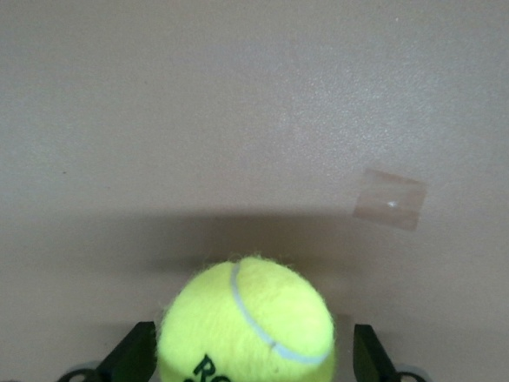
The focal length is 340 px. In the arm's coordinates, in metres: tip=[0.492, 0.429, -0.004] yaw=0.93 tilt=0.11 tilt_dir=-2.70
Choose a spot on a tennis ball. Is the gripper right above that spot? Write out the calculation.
Tennis ball: pixel (247, 340)
Going straight down, the gripper lands at: (258, 332)
Gap right in the image: about 0.006 m, ignoring height (the point only appears left of the landing spot because of the viewpoint)
Gap up in the image: about 0.023 m, ignoring height (the point only appears below the landing spot because of the viewpoint)
Image right, in the arm's axes = (cos(yaw), sin(yaw)) = (cos(0.93), sin(0.93)) = (0.598, 0.802)
Image up, in the arm's axes = (-sin(yaw), cos(yaw)) = (-0.802, 0.598)
Move = gap right * image right + gap up * image up = 0.006 * (0.598, 0.802) + 0.023 * (-0.802, 0.598) = (-0.015, 0.019) m
Target = tip + move = (0.492, 0.429) + (-0.015, 0.019) = (0.477, 0.448) m
Length of the move = sqrt((-0.015)^2 + 0.019^2) = 0.024 m
Lined up (within 0.02 m)? 0.024 >= 0.02, so no
